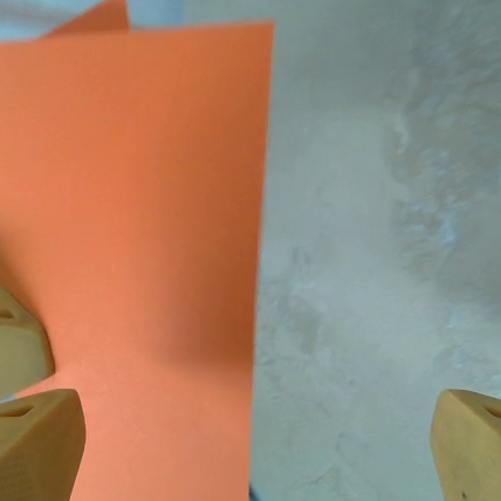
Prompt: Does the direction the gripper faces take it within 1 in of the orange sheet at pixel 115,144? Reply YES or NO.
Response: NO

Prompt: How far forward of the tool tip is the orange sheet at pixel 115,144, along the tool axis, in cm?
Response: I'd say 2.7 cm.

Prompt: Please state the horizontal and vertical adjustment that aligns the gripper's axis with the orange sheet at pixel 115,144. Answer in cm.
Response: Move 3.0 cm left and 4.8 cm up.

